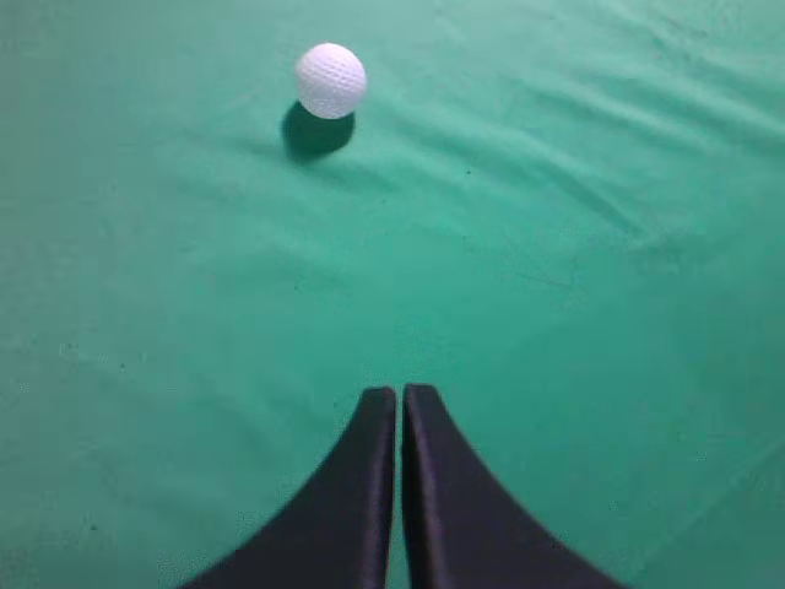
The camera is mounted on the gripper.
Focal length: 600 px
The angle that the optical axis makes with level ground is 72 deg.
